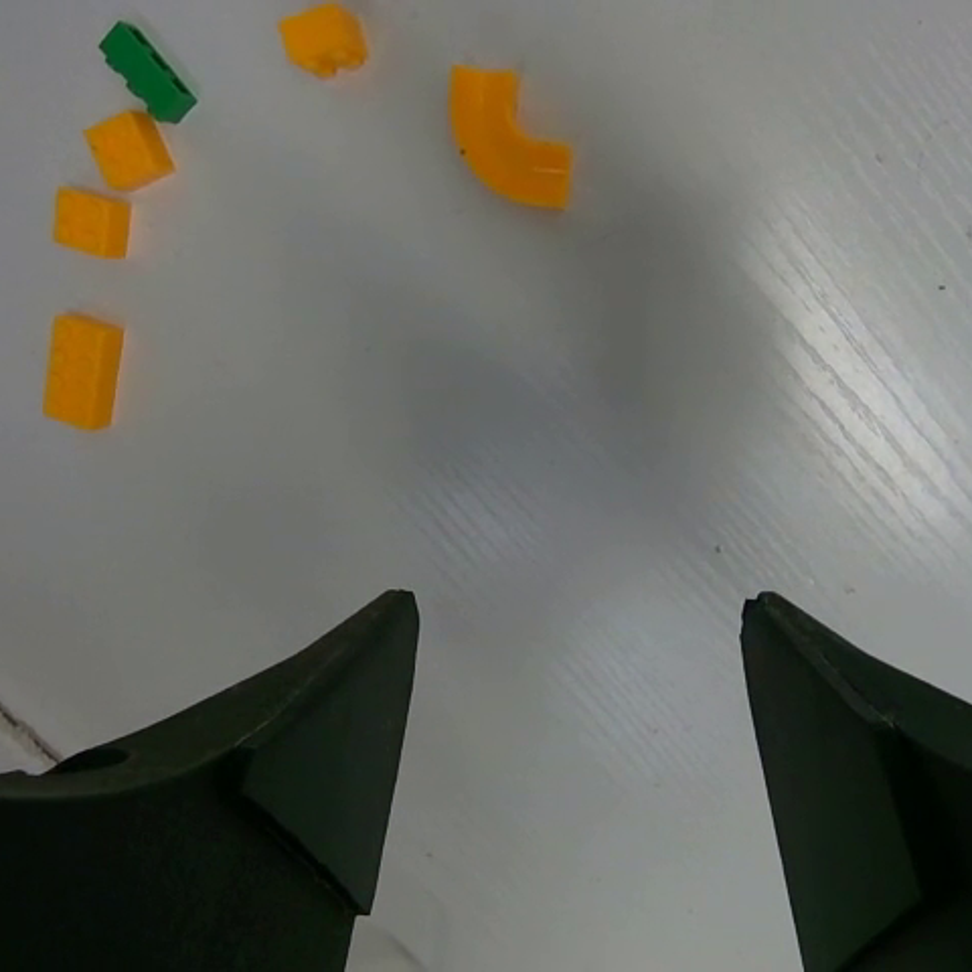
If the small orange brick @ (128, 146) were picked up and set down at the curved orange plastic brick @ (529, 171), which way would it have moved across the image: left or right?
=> right
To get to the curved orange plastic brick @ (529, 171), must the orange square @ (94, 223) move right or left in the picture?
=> right
